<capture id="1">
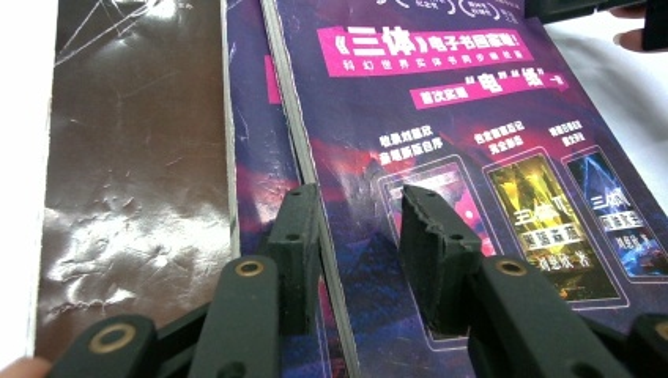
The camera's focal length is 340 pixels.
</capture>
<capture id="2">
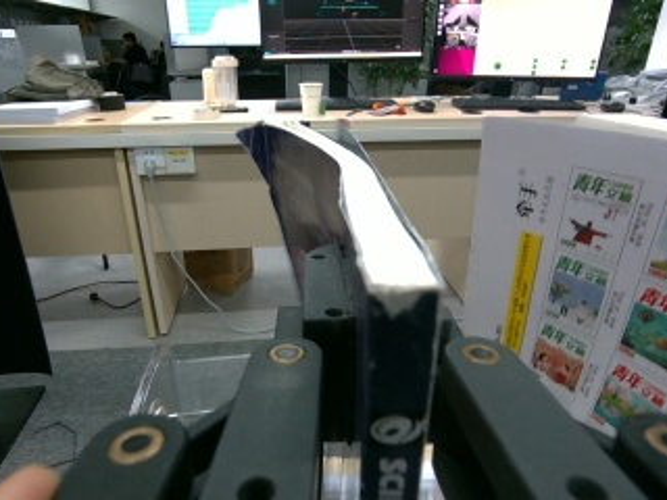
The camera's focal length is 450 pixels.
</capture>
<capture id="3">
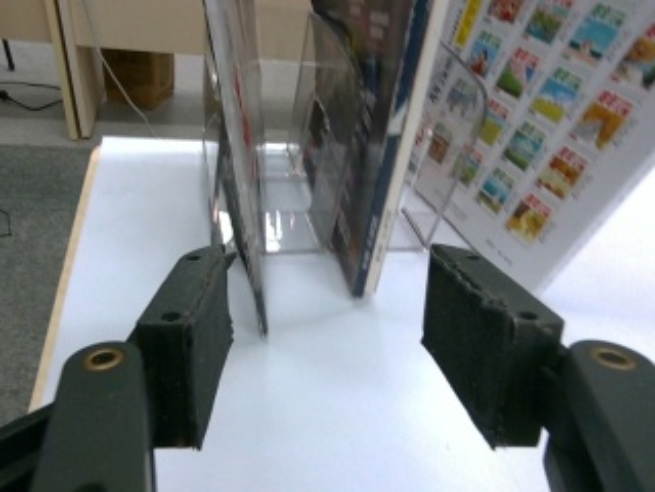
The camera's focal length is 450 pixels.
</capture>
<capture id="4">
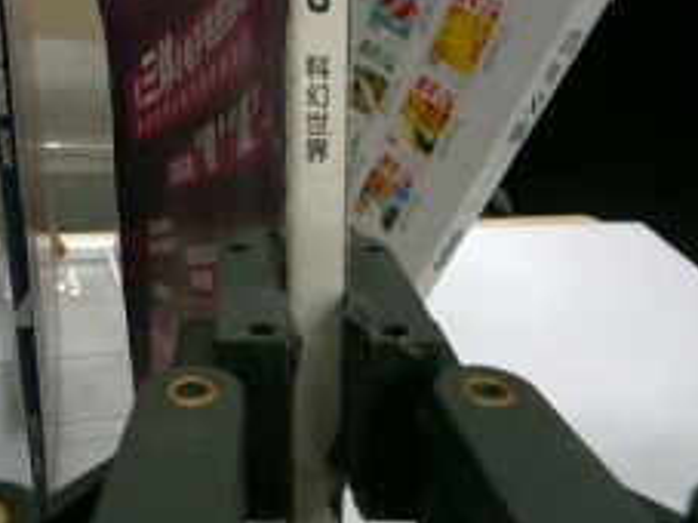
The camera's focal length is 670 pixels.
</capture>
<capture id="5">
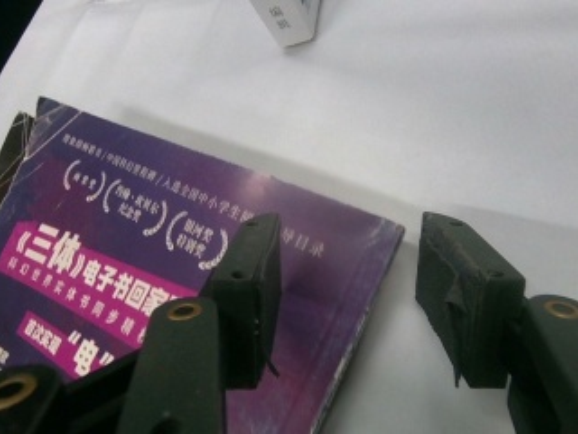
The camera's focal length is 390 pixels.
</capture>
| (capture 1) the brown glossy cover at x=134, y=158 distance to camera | 11.3 centimetres |
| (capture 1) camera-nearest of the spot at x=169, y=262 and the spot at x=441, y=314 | The spot at x=441, y=314 |
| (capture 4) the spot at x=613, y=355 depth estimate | 53.8 centimetres |
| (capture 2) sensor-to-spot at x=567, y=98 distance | 172.3 centimetres |
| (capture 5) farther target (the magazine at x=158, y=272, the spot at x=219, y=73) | The spot at x=219, y=73 |
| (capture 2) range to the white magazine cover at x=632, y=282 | 17.2 centimetres |
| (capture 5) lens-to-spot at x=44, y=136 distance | 19.4 centimetres |
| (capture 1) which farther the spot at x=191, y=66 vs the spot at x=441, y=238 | The spot at x=191, y=66 |
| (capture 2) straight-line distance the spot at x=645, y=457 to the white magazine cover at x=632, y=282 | 14.2 centimetres |
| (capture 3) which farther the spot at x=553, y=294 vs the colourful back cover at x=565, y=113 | The spot at x=553, y=294 |
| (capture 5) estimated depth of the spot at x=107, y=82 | 24.4 centimetres |
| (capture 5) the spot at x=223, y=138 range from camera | 17.1 centimetres |
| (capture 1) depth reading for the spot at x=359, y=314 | 8.4 centimetres |
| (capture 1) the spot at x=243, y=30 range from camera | 12.0 centimetres |
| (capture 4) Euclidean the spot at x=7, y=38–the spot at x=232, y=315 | 12.2 centimetres |
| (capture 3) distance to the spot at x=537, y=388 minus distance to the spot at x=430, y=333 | -2.9 centimetres |
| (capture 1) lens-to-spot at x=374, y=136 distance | 11.0 centimetres |
